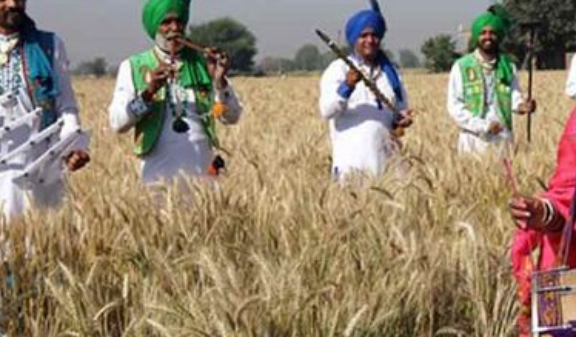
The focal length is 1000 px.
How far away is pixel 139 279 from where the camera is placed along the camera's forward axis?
286 centimetres

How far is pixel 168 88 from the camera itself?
15.7 ft

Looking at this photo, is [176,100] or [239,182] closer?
[239,182]

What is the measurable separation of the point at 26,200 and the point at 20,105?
0.83 m

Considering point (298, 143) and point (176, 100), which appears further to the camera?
point (298, 143)

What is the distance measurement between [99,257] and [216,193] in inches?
27.4

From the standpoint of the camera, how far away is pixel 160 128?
15.7ft

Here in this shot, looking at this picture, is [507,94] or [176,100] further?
[507,94]

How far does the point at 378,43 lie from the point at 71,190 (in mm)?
2446

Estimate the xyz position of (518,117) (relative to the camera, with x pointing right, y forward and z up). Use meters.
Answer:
(2.97, 12.72, 0.66)

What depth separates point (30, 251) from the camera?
2969mm

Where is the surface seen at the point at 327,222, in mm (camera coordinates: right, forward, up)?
(123, 3138, -169)

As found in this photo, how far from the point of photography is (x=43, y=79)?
13.8 feet

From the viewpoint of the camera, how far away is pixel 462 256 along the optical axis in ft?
9.31

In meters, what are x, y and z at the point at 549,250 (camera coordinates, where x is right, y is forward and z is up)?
(0.74, 2.78, -0.23)

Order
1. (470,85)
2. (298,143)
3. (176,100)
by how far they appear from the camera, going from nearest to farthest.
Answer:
1. (176,100)
2. (470,85)
3. (298,143)

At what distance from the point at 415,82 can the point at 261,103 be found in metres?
12.9

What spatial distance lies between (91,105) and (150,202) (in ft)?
63.6

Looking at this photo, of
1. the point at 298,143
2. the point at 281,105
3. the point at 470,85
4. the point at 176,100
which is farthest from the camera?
the point at 281,105

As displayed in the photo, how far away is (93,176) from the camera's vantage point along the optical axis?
6.07 m

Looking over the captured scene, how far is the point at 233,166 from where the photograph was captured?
16.8 ft

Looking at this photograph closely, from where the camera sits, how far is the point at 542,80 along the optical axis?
28503 mm

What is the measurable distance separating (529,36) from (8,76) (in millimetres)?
2929
